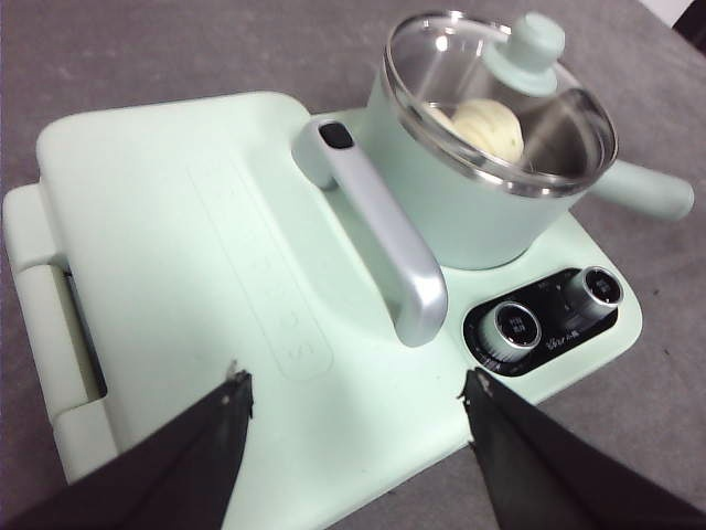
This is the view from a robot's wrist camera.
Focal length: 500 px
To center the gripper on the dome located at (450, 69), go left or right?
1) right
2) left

1)

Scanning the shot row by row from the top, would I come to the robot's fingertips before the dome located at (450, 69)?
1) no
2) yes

1)

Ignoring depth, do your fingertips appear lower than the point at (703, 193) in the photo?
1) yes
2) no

1)

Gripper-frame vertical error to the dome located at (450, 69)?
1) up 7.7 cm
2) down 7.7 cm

1)

